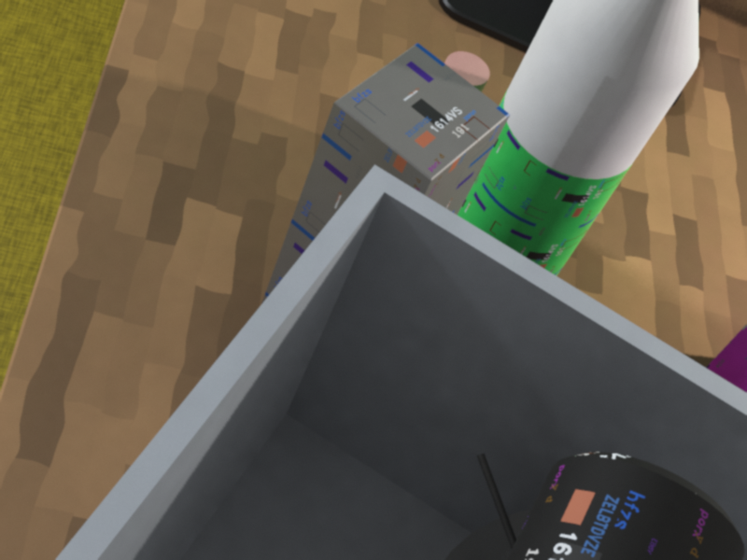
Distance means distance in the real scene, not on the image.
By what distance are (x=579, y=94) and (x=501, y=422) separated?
185 millimetres

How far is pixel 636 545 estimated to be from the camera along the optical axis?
0.48 meters

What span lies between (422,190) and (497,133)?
69 mm

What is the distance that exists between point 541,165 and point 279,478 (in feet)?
0.79

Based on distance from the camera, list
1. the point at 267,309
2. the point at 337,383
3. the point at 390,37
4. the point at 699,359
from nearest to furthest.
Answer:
1. the point at 267,309
2. the point at 337,383
3. the point at 699,359
4. the point at 390,37

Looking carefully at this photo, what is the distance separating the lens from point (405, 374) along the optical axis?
0.67 meters

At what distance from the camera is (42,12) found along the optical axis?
179.0 centimetres

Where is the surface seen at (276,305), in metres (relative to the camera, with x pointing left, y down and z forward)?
(0.042, 0.011, 0.530)

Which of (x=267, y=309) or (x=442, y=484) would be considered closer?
(x=267, y=309)

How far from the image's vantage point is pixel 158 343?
0.76 m

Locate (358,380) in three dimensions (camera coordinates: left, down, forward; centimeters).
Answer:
(0.9, 5.7, 69.5)

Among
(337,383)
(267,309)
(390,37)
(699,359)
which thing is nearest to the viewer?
(267,309)

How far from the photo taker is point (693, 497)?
49.0 centimetres

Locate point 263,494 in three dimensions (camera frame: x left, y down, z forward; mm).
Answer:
(64, 125, 718)

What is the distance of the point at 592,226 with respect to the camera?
0.92 meters

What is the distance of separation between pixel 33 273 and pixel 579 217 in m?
0.95

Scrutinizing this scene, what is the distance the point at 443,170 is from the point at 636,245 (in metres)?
0.34

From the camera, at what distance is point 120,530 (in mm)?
454

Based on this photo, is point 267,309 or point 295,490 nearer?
point 267,309

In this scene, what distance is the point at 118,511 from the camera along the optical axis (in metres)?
0.46

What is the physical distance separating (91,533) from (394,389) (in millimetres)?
263

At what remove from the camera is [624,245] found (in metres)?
0.92

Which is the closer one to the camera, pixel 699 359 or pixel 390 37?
pixel 699 359
